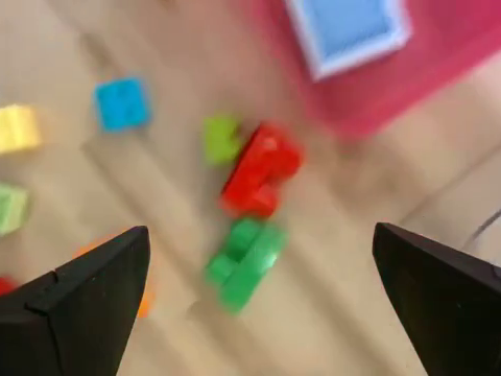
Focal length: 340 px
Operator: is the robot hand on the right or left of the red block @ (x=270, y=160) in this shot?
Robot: left
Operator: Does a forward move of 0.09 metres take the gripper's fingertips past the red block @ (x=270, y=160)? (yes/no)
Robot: no
